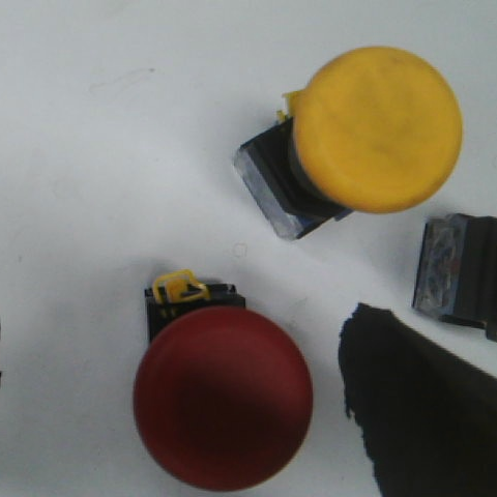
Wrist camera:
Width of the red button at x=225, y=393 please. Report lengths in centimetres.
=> About 3.7 centimetres.
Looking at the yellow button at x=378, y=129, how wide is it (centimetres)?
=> About 3.7 centimetres.
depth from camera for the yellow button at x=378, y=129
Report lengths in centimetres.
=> About 11.4 centimetres.
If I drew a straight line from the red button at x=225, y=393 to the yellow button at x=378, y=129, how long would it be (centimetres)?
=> About 6.7 centimetres.
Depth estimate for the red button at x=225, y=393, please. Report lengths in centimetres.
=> About 10.7 centimetres.
